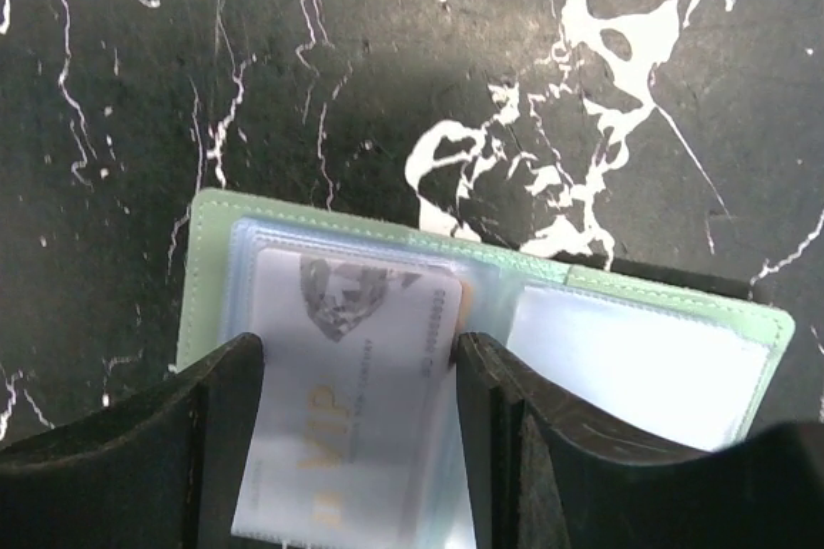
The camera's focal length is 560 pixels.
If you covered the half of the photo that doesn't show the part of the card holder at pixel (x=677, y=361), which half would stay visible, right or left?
Right.

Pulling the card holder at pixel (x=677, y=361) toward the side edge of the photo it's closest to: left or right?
Right.

